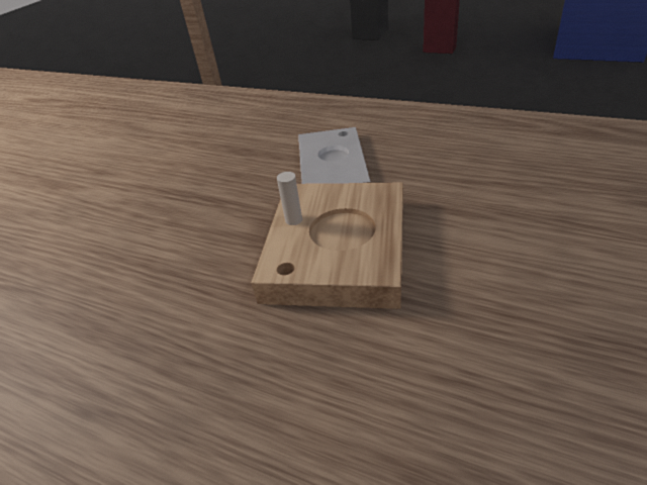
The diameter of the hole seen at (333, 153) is 2.9 centimetres.
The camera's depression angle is 40 degrees.
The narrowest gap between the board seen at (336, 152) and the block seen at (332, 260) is 0.5 centimetres.
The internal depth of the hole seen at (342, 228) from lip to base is 0.5 centimetres.
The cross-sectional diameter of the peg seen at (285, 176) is 1.3 centimetres.
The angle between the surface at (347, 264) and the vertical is 90 degrees.
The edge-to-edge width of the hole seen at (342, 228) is 4.8 centimetres.
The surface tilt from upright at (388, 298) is 0 degrees.
